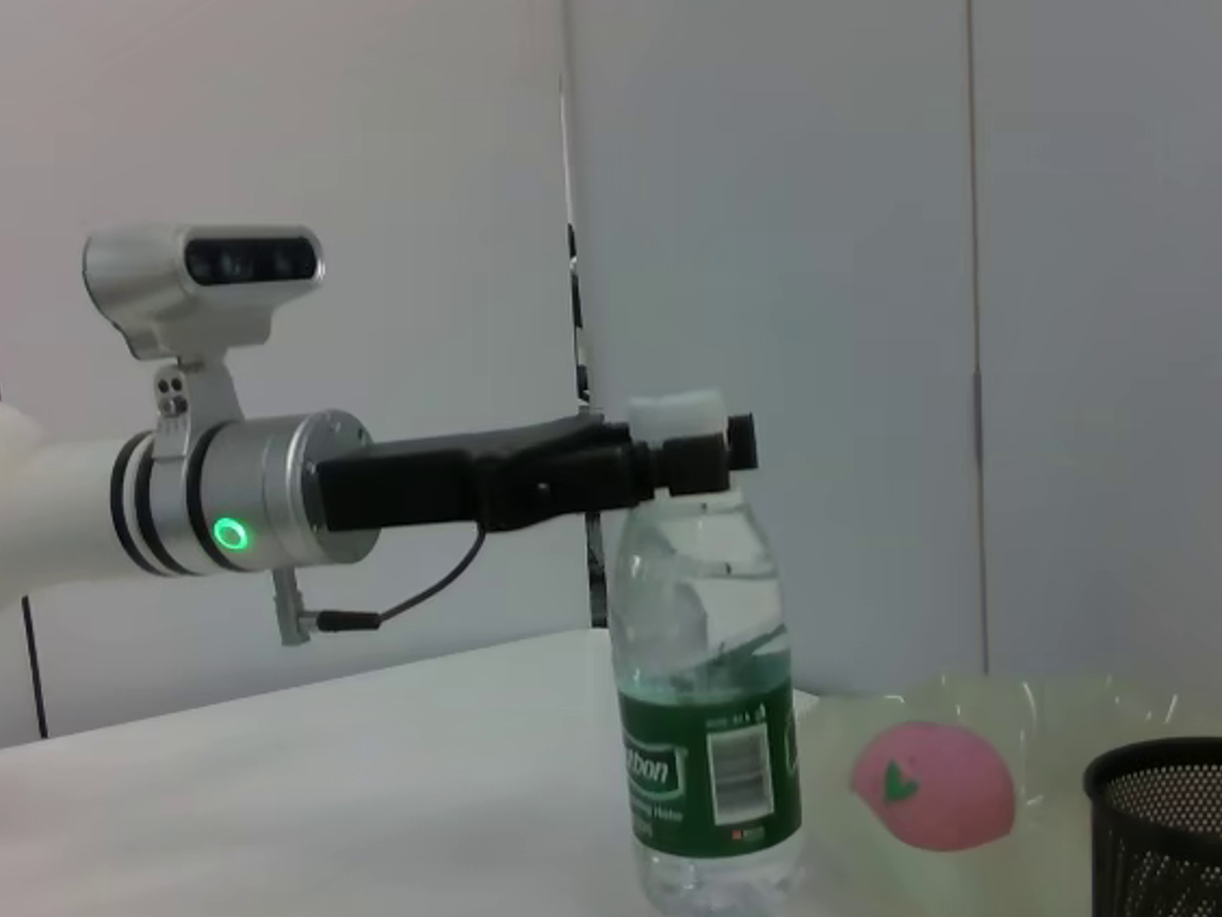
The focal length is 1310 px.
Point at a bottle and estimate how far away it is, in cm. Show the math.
Pixel: (698, 638)
Opposite edges: (622, 718), (792, 699)
Span in the image = √((792 − 622)² + (718 − 699)²) = 171 px
Physical span ≈ 5.9 cm
Distance from the camera = focal length × physical span / span in the image = 1310 × 5.9 / 171 = 45.2 cm
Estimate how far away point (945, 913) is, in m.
0.492
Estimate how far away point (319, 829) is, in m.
0.660
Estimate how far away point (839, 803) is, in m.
0.506
